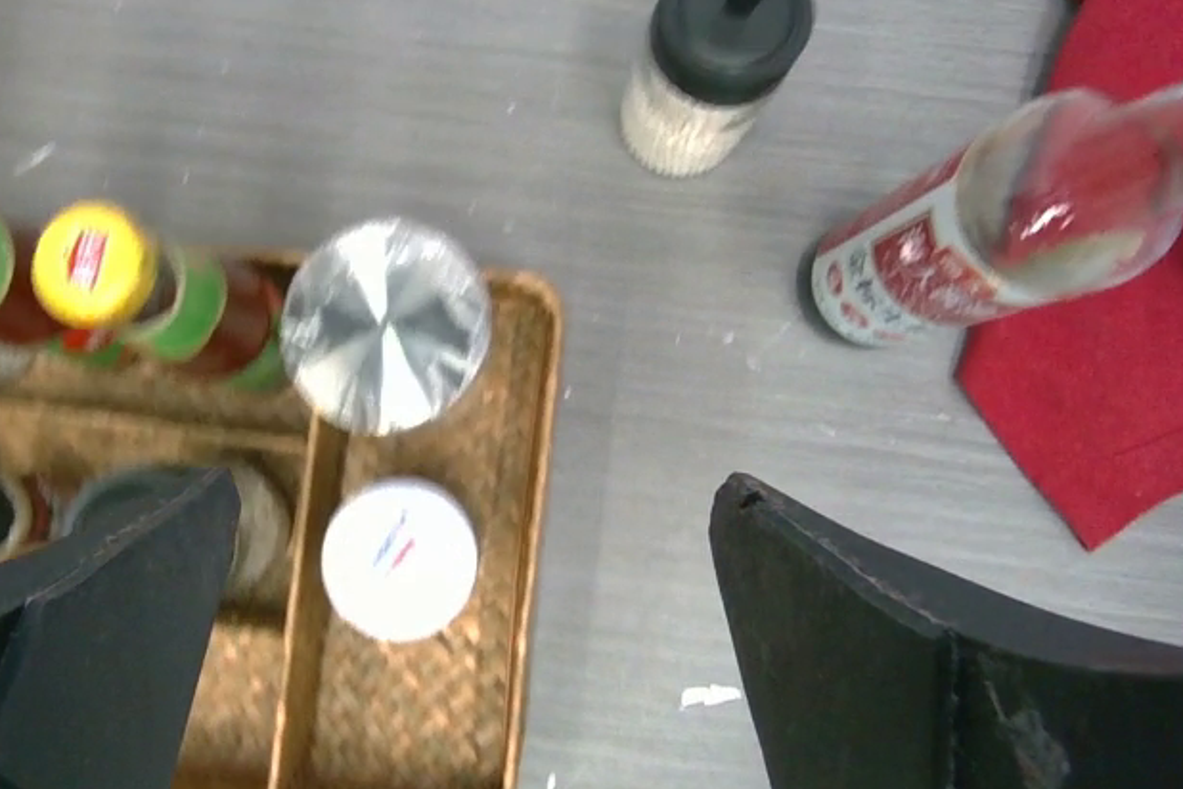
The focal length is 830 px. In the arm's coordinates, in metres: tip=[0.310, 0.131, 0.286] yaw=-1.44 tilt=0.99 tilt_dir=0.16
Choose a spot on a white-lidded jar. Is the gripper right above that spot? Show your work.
White-lidded jar: pixel (399, 542)
Spot straight below the gripper: (494, 483)
Offset right in the image ≈ -0.035 m
Offset up in the image ≈ -0.023 m
Image right, in the arm's axes = (cos(yaw), sin(yaw)) = (cos(-1.44), sin(-1.44)) = (0.130, -0.991)
Image up, in the arm's axes = (-sin(yaw), cos(yaw)) = (0.991, 0.130)
Move = offset right × image right + offset up × image up = -0.035 × (0.130, -0.991) + (-0.023) × (0.991, 0.130) = (-0.027, 0.032) m
New position = tip + move = (0.310, 0.131) + (-0.027, 0.032) = (0.283, 0.163) m
Length of the move = √((-0.027)² + 0.032²) = 0.042 m
Lined up (within 0.02 m)? 0.042 ≥ 0.02, so no
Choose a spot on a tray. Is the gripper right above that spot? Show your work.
Tray: pixel (353, 734)
Spot straight below the gripper: (494, 483)
Offset right in the image ≈ -0.071 m
Offset up in the image ≈ -0.125 m
Image right, in the arm's axes = (cos(yaw), sin(yaw)) = (cos(-1.44), sin(-1.44)) = (0.130, -0.991)
Image up, in the arm's axes = (-sin(yaw), cos(yaw)) = (0.991, 0.130)
Move = offset right × image right + offset up × image up = -0.071 × (0.130, -0.991) + (-0.125) × (0.991, 0.130) = (-0.133, 0.054) m
New position = tip + move = (0.310, 0.131) + (-0.133, 0.054) = (0.177, 0.185) m
Length of the move = √((-0.133)² + 0.054²) = 0.144 m
Lined up (within 0.02 m)? 0.144 ≥ 0.02, so no
